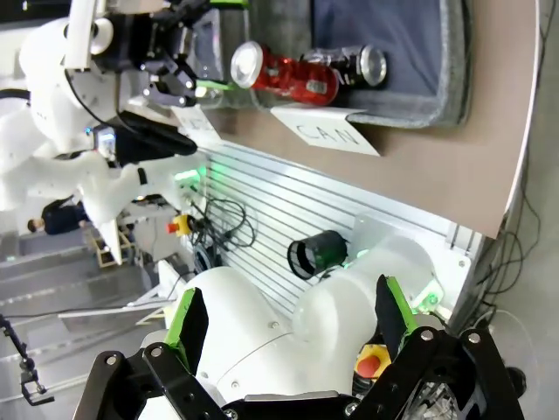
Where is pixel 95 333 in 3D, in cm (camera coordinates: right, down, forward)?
(-226.9, 144.2, 329.1)

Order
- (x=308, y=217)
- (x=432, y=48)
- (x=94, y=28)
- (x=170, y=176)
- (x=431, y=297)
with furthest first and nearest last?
1. (x=170, y=176)
2. (x=308, y=217)
3. (x=431, y=297)
4. (x=432, y=48)
5. (x=94, y=28)

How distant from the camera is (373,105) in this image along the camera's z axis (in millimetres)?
381

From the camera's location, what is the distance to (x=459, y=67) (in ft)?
0.809

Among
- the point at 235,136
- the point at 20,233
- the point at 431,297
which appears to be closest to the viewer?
the point at 431,297

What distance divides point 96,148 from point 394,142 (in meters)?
1.984

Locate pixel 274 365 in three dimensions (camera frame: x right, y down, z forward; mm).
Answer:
(-5, 150, 298)

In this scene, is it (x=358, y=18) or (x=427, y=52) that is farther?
(x=358, y=18)

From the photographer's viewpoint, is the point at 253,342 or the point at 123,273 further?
the point at 123,273

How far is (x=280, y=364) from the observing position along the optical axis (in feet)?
0.985

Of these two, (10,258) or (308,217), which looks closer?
(308,217)

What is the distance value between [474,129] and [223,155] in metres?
0.756

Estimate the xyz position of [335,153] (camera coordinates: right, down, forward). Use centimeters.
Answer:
(8.2, -9.3, 46.1)

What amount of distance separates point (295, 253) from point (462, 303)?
34.9cm

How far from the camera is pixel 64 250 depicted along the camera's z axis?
15.201 feet

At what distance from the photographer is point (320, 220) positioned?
700 mm

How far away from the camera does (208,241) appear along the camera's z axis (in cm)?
110.7

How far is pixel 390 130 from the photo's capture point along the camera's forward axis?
385mm

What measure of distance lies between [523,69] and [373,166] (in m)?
0.238

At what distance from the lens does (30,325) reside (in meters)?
2.918

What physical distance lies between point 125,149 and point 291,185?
1.620 meters

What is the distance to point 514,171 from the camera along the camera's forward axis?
277 millimetres

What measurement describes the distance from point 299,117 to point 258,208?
1.620 feet
